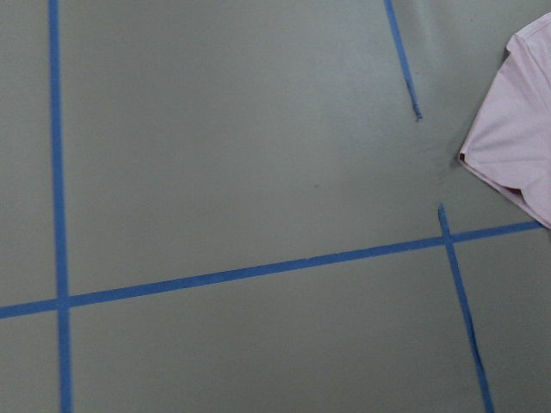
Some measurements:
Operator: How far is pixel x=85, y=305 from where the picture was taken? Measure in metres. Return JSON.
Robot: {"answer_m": 0.370}
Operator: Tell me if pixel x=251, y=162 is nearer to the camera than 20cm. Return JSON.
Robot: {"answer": false}
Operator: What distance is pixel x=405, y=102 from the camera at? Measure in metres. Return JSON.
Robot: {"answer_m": 0.491}
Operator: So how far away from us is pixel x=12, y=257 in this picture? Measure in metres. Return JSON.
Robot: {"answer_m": 0.367}
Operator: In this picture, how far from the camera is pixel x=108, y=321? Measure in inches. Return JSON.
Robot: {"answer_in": 14.6}
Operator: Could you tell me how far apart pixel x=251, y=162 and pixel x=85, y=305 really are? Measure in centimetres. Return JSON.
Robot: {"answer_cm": 21.5}
